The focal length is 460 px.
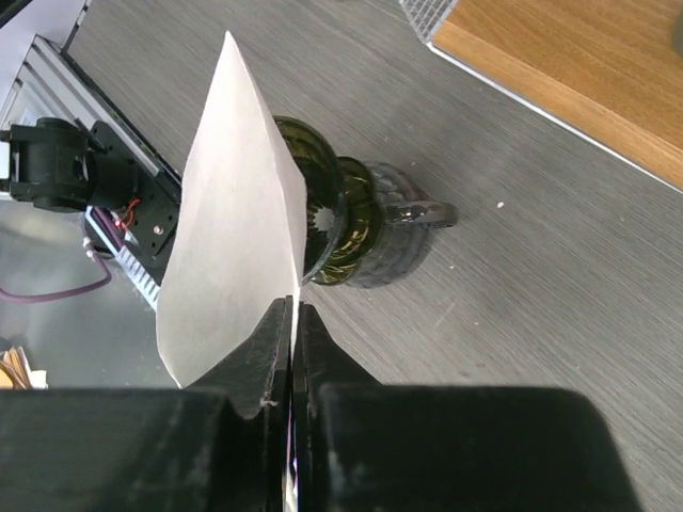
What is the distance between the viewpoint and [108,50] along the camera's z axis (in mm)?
575

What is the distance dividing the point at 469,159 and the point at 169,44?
38.1 centimetres

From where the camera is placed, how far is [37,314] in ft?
2.067

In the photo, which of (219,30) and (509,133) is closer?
(509,133)

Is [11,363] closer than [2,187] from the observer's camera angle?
No

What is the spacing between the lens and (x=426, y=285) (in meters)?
0.401

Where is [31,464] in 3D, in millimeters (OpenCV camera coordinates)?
(-20, 14, 28)

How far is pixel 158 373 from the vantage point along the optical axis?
1.721 feet

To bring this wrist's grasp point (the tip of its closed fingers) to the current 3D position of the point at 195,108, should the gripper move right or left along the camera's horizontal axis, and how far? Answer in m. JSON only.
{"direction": "left", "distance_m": 0.149}

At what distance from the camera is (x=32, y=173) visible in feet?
1.356

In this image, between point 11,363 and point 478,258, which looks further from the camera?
point 11,363

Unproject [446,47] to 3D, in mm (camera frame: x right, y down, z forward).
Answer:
(85, -171, 385)

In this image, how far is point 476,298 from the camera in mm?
384

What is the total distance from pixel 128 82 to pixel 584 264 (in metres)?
0.540

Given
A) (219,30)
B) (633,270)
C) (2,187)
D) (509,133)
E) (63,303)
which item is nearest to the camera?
(633,270)

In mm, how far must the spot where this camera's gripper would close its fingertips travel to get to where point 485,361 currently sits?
275

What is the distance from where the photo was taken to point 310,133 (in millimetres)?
254

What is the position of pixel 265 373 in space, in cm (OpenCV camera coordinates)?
(-1.4, 2.2, 8.4)

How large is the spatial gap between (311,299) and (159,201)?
8.73 inches

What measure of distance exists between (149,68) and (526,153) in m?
0.441

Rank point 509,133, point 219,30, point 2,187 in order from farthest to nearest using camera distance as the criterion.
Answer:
point 219,30 > point 2,187 > point 509,133

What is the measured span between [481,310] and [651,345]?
113 mm

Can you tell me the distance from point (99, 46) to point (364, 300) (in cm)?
49.4

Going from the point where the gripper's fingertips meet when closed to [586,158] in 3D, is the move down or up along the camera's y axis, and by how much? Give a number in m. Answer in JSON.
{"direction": "up", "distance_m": 0.089}

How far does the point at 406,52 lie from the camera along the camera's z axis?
41.2cm

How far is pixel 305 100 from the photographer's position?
45.3 centimetres

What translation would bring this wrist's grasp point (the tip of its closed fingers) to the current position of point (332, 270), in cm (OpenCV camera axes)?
(1.0, -0.8, 14.1)
